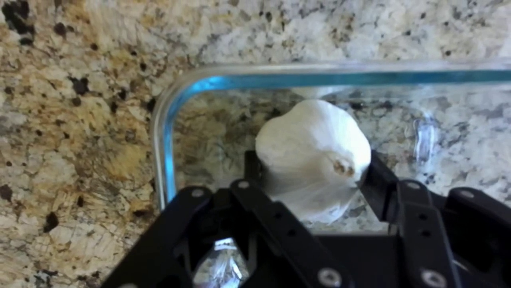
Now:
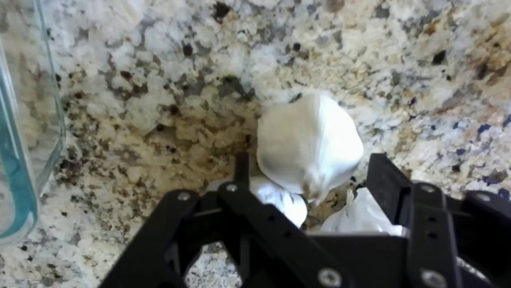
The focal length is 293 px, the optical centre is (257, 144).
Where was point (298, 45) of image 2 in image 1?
out of view
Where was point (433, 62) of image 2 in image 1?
out of view
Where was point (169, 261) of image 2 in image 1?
on the gripper
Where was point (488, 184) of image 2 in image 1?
out of view
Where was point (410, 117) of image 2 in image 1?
out of view
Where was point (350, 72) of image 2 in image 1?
out of view
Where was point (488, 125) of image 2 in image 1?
out of view
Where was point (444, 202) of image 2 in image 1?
on the gripper
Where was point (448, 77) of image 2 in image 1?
out of view
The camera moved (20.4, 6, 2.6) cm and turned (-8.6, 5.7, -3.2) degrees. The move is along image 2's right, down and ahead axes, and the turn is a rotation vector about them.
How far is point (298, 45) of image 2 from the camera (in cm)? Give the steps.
In image 1: out of view, so can't triangulate
Depth ≈ 16.7 cm
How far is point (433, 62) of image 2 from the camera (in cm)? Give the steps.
In image 1: out of view, so can't triangulate
Depth ≈ 17.1 cm
